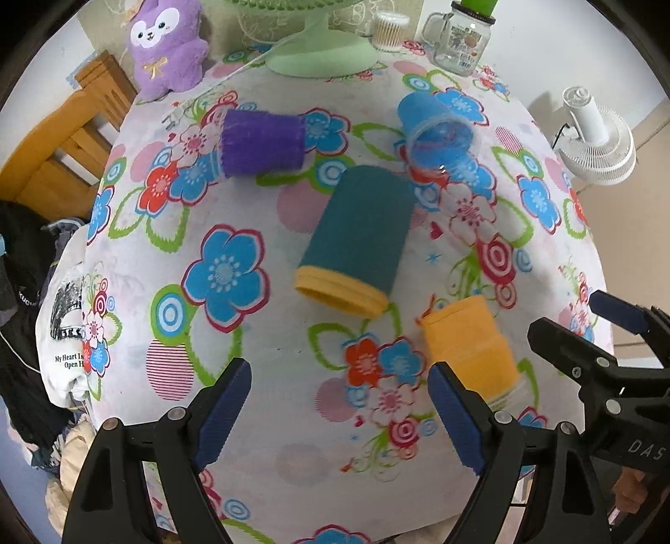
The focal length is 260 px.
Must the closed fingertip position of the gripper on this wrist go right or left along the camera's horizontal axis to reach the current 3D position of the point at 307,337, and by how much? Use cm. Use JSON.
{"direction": "left", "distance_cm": 2.4}

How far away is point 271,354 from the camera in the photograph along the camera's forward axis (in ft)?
0.660

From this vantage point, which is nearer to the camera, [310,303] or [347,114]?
[310,303]

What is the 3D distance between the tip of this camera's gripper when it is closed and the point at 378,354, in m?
0.083

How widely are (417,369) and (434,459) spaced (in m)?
0.091

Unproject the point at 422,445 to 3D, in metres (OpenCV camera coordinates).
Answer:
(0.076, 0.137, 0.190)

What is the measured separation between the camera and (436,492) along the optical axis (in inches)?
7.05

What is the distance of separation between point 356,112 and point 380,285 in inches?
8.94

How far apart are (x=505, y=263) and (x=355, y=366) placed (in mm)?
182

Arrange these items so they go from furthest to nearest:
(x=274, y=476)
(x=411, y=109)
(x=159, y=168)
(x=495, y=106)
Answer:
1. (x=495, y=106)
2. (x=159, y=168)
3. (x=411, y=109)
4. (x=274, y=476)

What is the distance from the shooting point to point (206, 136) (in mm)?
242

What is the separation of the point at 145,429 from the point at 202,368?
146mm

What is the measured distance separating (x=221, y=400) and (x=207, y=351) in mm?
138

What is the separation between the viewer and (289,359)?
201mm

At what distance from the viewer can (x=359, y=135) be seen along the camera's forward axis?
0.244m

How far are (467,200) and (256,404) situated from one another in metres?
0.283

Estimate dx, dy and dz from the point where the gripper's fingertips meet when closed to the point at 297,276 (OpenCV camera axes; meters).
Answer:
(-0.026, -0.045, 0.041)

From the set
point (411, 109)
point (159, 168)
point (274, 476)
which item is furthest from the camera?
point (159, 168)

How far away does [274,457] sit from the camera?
0.604ft

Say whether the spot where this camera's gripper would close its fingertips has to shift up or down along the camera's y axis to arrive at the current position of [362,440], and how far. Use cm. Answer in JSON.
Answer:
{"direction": "down", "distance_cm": 9.0}

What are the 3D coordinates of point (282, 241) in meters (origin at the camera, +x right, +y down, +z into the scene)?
(-0.048, -0.044, 0.219)

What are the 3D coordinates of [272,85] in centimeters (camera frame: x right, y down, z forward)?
(-8.9, -28.5, 26.1)

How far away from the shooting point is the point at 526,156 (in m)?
0.257

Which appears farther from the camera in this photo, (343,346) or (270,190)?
(270,190)

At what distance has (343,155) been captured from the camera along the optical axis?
0.238 m

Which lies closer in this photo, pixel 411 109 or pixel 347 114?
pixel 411 109

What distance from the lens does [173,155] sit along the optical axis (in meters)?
0.237
